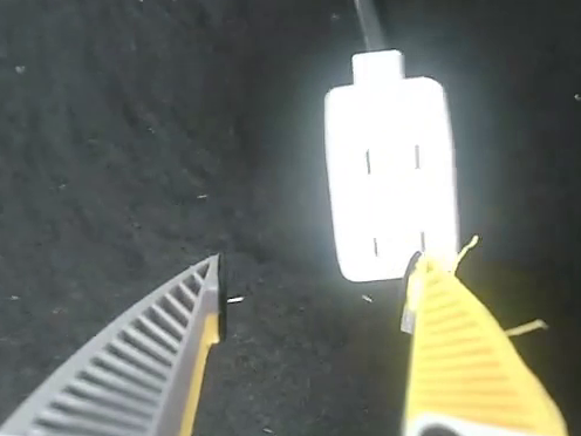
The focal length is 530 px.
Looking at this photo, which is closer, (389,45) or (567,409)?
(389,45)

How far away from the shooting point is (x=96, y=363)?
90 mm

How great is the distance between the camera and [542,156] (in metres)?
0.15

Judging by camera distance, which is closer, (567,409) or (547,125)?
(547,125)

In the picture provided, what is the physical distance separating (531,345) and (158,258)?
117 millimetres

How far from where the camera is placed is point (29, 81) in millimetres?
147

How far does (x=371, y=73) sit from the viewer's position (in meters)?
0.14

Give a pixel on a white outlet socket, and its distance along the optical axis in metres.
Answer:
[391,175], 0.139 metres

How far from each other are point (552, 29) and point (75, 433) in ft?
0.48

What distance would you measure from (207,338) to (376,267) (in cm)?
5.7

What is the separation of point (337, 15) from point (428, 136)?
0.04m

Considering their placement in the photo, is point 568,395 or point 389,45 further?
point 568,395

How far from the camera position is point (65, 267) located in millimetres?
160

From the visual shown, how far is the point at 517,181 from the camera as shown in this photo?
0.15 meters

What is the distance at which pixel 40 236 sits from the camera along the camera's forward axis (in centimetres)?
15.8

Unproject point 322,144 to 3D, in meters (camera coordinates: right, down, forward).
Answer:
(0.009, -0.021, 0.152)

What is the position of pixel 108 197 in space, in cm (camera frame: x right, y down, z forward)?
(-5.3, -0.6, 15.5)

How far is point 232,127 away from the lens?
15.0 cm
